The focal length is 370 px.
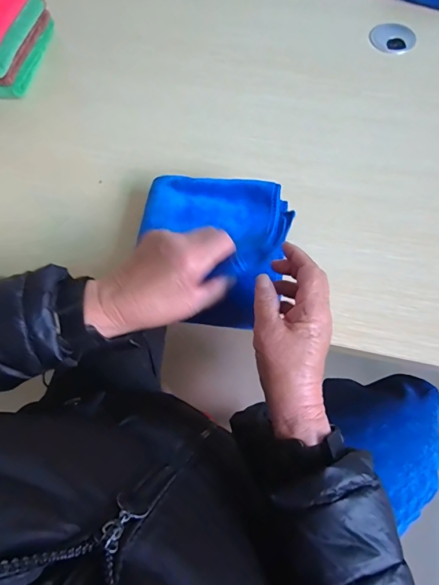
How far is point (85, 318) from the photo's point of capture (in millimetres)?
303

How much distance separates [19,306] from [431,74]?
637mm

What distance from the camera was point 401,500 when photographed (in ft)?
1.527

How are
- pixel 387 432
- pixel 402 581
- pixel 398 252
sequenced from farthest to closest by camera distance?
pixel 387 432, pixel 398 252, pixel 402 581

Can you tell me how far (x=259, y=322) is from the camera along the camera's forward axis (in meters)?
0.291

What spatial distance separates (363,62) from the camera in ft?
1.876

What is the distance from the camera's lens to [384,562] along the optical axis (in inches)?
9.07

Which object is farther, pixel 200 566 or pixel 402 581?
pixel 402 581

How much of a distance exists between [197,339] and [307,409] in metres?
0.773

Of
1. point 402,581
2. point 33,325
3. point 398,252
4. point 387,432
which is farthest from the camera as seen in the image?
point 387,432

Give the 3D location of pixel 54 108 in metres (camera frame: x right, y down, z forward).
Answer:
(-0.248, -0.277, 0.558)

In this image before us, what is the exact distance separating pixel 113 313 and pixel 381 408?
0.419m

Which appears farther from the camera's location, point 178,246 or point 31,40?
point 31,40

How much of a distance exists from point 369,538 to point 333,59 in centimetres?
62.2

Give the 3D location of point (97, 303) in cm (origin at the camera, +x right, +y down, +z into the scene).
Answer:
(-10.1, 0.9, 30.9)

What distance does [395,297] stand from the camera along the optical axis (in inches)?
16.40

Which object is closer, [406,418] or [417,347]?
[417,347]

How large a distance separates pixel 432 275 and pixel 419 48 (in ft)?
1.313

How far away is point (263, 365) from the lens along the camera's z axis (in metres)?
0.283

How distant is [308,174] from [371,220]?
0.102 metres

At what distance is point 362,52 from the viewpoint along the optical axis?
1.900 feet

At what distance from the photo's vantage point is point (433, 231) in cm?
44.5

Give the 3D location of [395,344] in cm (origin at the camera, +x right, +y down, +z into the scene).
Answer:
(18.5, 5.4, 39.0)
